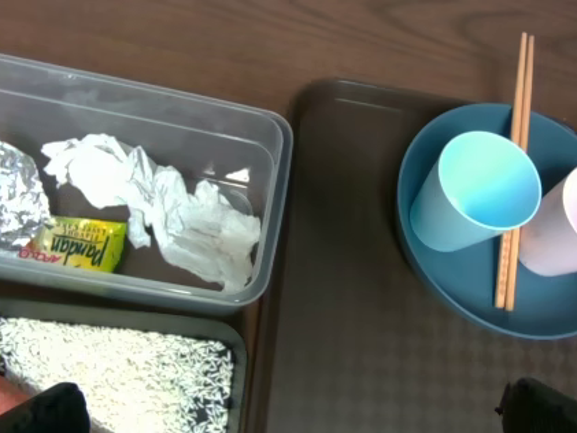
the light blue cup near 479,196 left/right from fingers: Right 6.0in
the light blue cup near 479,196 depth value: 14.2in
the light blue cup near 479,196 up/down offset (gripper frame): Down 2.0in
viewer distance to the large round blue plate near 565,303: 14.2in
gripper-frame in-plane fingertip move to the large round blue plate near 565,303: Right 8.7in, down 5.0in
